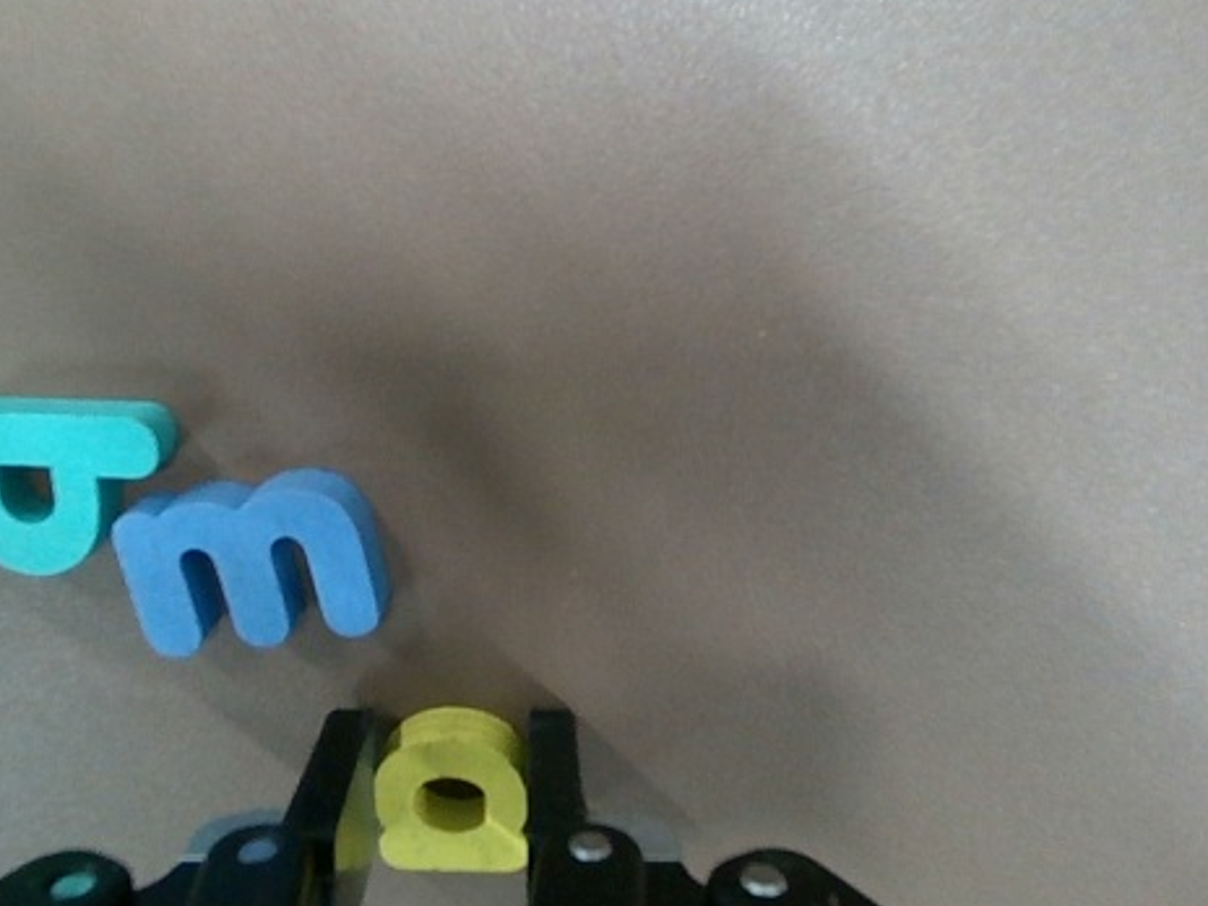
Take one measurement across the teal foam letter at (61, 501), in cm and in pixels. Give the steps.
Physical size ~ 2.6 cm
Endpoints: (61, 399), (61, 571)
Size in the image = 571 - 399 = 172 px
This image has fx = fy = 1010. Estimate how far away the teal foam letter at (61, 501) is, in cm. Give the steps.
Depth = focal length * physical size / size in the image = 1010 * 2.6 / 172 = 15.3 cm
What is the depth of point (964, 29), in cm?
12.1
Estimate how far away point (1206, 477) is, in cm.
13.5
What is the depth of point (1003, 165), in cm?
12.5
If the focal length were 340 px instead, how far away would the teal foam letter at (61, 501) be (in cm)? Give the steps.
Depth = focal length * physical size / size in the image = 340 * 2.6 / 172 = 5.1 cm
